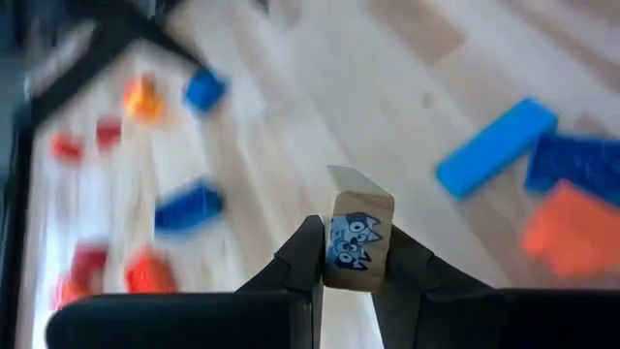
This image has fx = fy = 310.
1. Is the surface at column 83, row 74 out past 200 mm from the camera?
yes
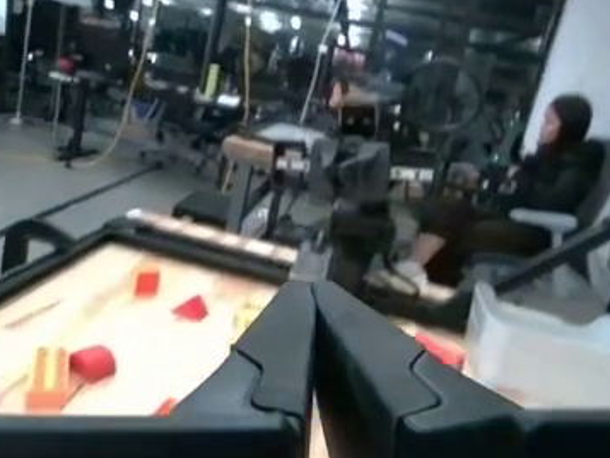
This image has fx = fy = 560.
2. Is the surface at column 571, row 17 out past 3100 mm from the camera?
yes
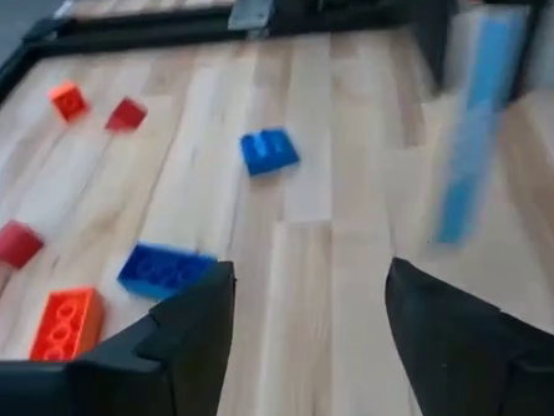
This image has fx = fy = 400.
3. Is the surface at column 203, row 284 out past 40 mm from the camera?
yes
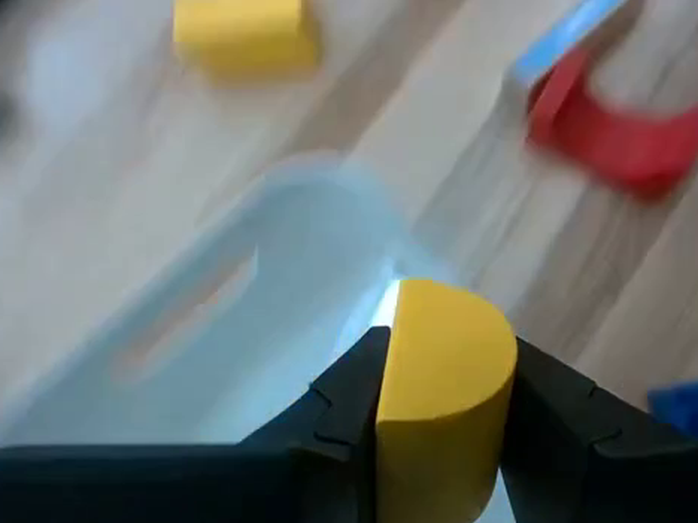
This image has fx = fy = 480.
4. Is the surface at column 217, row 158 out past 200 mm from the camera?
yes
